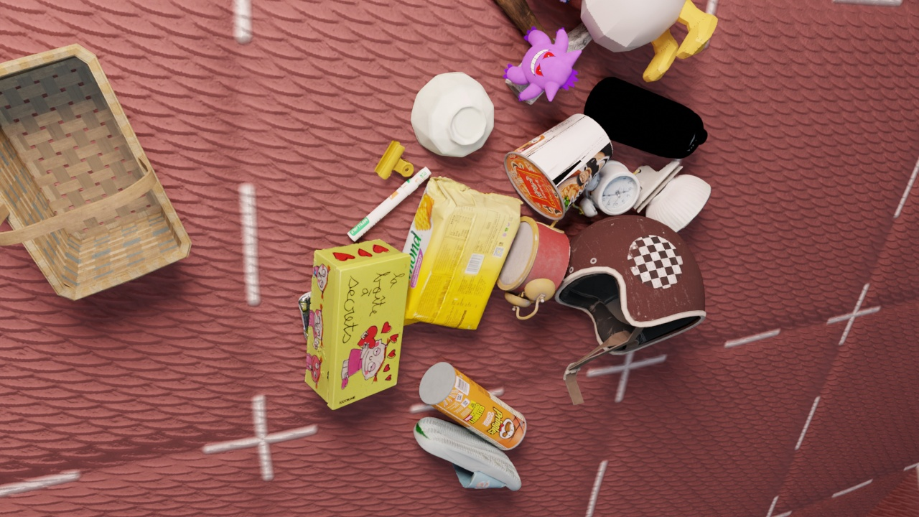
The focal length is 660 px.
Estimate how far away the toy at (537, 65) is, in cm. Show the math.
Edges: (504, 71), (577, 71)
Actual span across the line of sight ≈ 9.4 cm
Span in the image = 577 − 504 = 73 px
Distance = focal length × actual span ÷ span in the image = 660 × 9.4 ÷ 73 = 85.0 cm
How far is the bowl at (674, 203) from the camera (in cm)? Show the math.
Edges: (702, 179), (660, 222)
Actual span across the line of sight ≈ 10.1 cm
Span in the image = √((702 − 660)² + (222 − 179)²) = 60 px
Distance = focal length × actual span ÷ span in the image = 660 × 10.1 ÷ 60 = 111.1 cm
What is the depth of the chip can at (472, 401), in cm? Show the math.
Edges: (423, 374), (524, 436)
Actual span across the line of sight ≈ 20.6 cm
Span in the image = √((524 − 423)² + (436 − 374)²) = 119 px
Distance = focal length × actual span ÷ span in the image = 660 × 20.6 ÷ 119 = 114.3 cm
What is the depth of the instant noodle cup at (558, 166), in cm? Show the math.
Edges: (590, 116), (523, 201)
Actual span across the line of sight ≈ 15.9 cm
Span in the image = √((590 − 523)² + (201 − 116)²) = 108 px
Distance = focal length × actual span ÷ span in the image = 660 × 15.9 ÷ 108 = 97.2 cm
